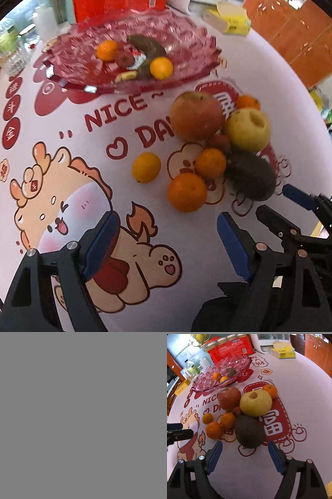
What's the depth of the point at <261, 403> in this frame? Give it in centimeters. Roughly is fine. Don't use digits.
fifteen centimetres

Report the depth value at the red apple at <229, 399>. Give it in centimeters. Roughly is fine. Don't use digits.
nineteen centimetres

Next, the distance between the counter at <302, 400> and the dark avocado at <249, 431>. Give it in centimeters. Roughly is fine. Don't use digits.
nineteen centimetres

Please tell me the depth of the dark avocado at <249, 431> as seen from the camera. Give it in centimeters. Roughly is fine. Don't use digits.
thirteen centimetres

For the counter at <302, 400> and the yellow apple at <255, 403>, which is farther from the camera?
the counter

